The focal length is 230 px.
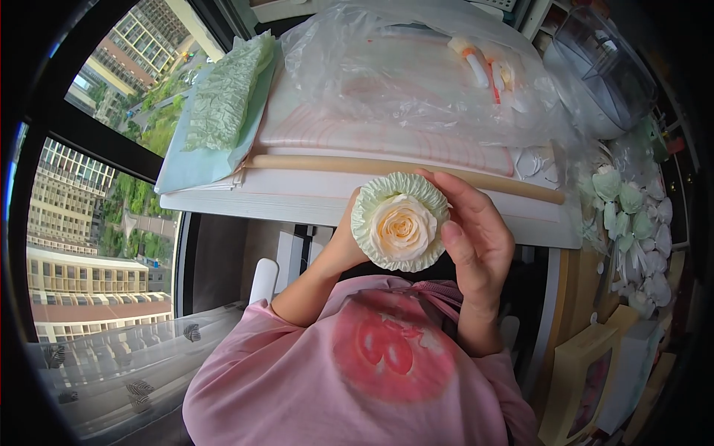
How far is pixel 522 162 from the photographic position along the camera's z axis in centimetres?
27.8

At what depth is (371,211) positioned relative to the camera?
15.5 cm

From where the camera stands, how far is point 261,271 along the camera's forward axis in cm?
43.8

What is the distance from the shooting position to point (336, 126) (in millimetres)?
305

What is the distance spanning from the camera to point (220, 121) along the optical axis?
29.9 centimetres

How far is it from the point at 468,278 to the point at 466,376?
0.14 meters

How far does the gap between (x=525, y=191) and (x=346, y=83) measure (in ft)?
1.04

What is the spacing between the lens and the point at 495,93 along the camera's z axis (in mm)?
300

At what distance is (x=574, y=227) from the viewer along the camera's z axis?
0.23 m

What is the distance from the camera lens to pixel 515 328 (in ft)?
1.22

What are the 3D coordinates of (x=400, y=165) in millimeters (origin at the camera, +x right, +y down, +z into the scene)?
(55, -77, 283)

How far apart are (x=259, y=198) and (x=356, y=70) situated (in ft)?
0.85

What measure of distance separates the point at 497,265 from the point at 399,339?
0.493 ft

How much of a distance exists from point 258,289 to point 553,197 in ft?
1.84

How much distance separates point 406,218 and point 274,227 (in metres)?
1.08

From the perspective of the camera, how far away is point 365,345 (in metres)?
0.23

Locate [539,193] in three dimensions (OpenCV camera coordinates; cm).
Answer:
(26.2, -4.6, 25.1)

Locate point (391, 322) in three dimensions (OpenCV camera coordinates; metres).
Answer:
(0.043, 0.124, 0.273)
